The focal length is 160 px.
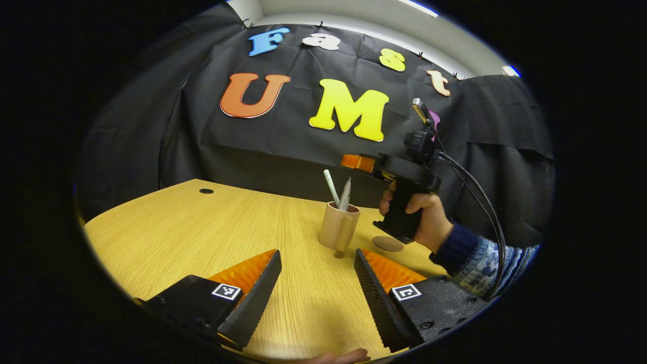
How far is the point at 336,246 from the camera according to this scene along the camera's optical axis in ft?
0.98

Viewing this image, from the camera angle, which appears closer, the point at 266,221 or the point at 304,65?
the point at 266,221

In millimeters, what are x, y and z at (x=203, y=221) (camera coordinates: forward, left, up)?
(283, 260, -91)

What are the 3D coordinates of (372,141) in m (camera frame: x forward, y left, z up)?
(0.694, -0.238, 0.228)

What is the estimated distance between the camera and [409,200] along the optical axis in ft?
0.71

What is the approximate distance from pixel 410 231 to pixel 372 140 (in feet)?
1.89

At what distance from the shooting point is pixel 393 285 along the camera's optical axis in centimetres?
8.0

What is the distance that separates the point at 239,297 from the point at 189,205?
40.6 cm

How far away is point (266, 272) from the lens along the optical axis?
0.10m

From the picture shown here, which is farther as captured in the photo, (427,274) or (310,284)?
(427,274)

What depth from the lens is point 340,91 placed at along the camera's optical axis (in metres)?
0.64

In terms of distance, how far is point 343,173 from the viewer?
27.32 inches

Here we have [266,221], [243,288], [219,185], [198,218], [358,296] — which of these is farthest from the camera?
[219,185]

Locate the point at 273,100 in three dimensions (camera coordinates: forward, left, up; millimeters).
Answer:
(604, 212, 428)

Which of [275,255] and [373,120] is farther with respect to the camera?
[373,120]

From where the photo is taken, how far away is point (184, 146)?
0.52 metres

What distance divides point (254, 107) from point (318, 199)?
0.55 m

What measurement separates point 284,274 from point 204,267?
124mm

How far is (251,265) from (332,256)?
0.703 feet

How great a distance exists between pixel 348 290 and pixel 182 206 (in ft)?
1.44

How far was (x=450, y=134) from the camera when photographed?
0.68 metres

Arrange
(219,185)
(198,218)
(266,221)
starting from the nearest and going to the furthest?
(198,218)
(266,221)
(219,185)

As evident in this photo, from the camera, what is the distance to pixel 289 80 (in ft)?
1.98
